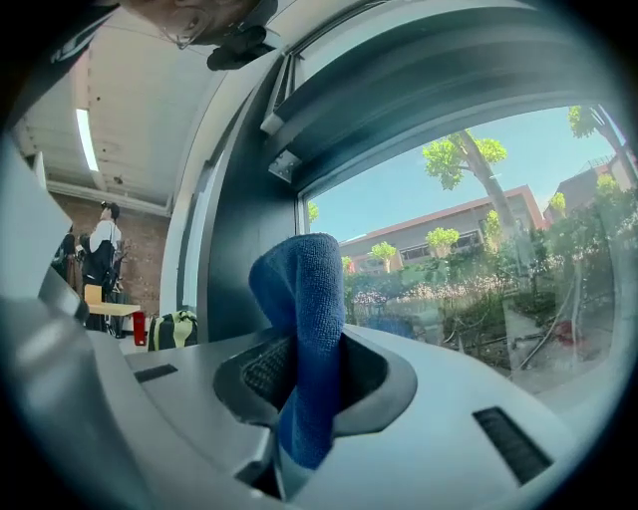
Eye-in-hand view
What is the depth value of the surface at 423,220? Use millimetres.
I'd say 156 mm.
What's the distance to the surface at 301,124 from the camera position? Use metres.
Somewhere near 0.146 m.
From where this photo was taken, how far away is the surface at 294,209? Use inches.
Its depth is about 9.0 in.
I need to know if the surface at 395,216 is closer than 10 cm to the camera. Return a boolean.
false
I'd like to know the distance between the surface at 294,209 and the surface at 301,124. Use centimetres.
Estimated: 12.0 cm.
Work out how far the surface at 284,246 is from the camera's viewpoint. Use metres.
I'd say 0.101 m.
